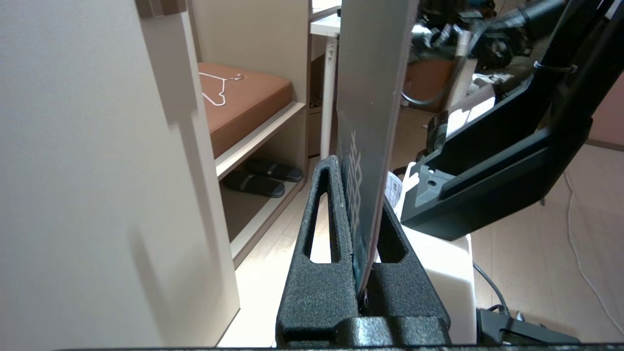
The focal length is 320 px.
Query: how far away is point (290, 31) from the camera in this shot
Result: roughly 113.7 centimetres
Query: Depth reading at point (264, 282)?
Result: roughly 113.0 centimetres
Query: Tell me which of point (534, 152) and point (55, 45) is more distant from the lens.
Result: point (55, 45)
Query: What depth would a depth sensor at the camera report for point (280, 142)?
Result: roughly 145.9 centimetres
